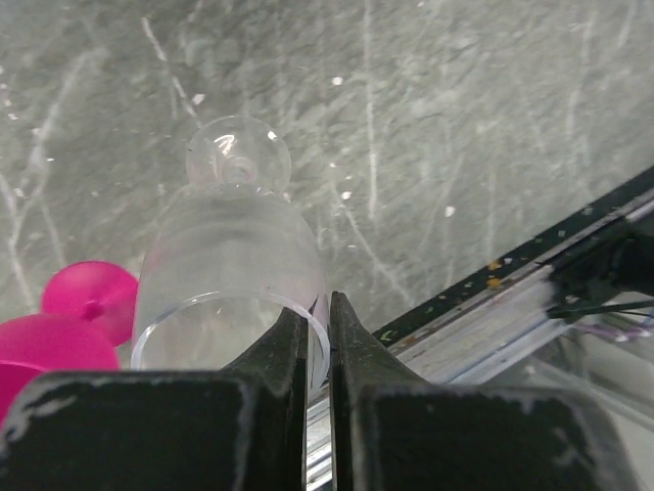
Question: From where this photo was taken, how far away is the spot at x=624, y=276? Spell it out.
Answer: Forty-three centimetres

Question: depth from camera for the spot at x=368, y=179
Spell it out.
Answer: Thirty-six centimetres

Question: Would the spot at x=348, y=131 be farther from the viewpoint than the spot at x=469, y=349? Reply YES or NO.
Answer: NO

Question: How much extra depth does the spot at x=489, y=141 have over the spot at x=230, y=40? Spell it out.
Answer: Eight centimetres

